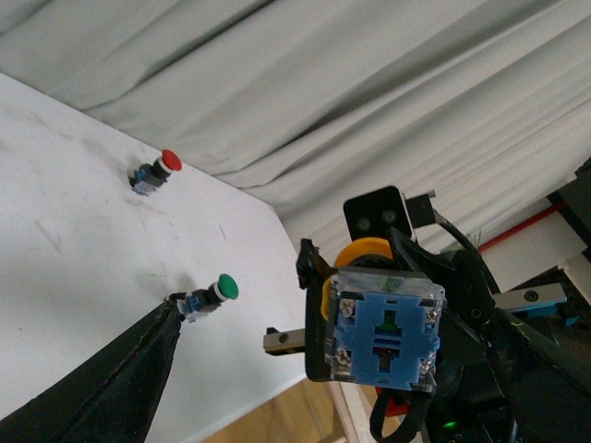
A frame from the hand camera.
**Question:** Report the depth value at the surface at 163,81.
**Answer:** 53.5 cm

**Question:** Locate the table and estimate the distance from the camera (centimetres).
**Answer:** 65,258, 38.7 cm

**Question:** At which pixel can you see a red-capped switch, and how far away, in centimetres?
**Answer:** 155,172, 54.7 cm

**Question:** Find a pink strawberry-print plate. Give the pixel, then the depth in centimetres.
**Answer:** no pink strawberry-print plate in view

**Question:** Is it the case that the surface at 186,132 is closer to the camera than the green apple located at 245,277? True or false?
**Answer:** green apple not found

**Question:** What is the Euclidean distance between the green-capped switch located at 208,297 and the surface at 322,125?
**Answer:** 49.2 cm

